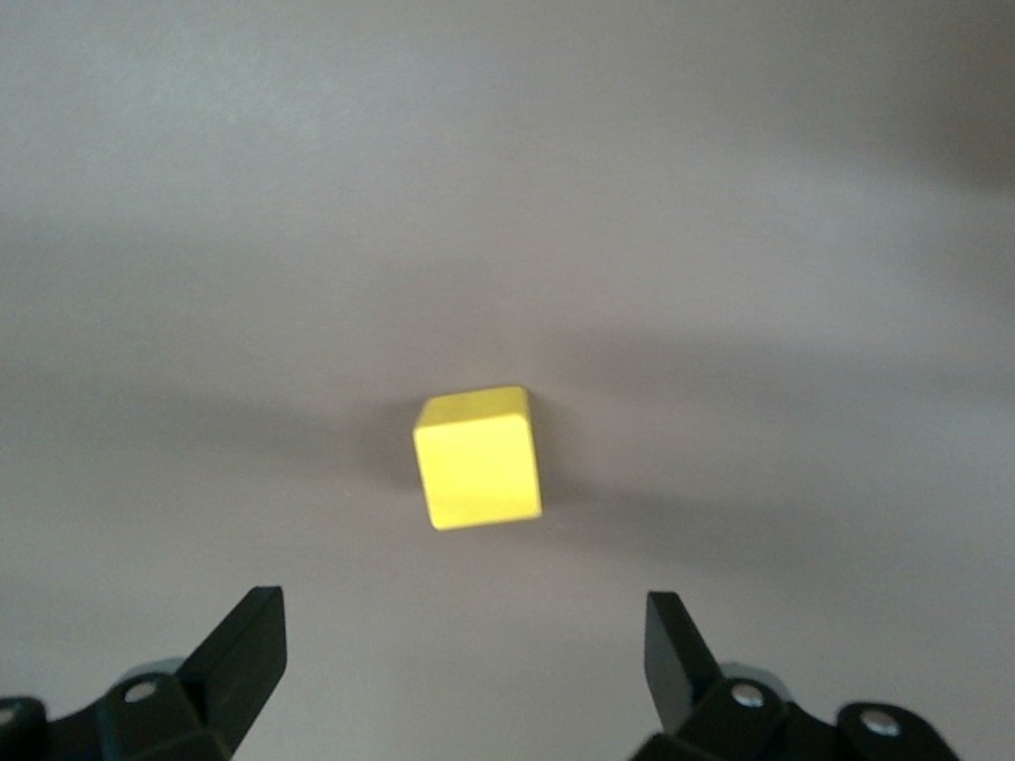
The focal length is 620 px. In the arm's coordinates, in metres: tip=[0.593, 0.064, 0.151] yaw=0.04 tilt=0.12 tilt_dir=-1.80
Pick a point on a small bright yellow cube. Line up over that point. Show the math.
Small bright yellow cube: pixel (473, 435)
Where the gripper would land: (491, 462)
Gap right in the picture ≈ -0.009 m
Gap up in the picture ≈ 0.012 m
Picture right, in the arm's axes = (cos(yaw), sin(yaw)) = (cos(0.04), sin(0.04)) = (0.999, 0.040)
Picture up, in the arm's axes = (-sin(yaw), cos(yaw)) = (-0.040, 0.999)
Move = gap right × picture right + gap up × picture up = -0.009 × (0.999, 0.040) + 0.012 × (-0.040, 0.999) = (-0.009, 0.012) m
Target = tip + move = (0.593, 0.064) + (-0.009, 0.012) = (0.584, 0.076) m
Distance to move = √((-0.009)² + 0.012²) = 0.015 m
Lined up before moving (within 0.02 m)? 0.015 < 0.02, so yes
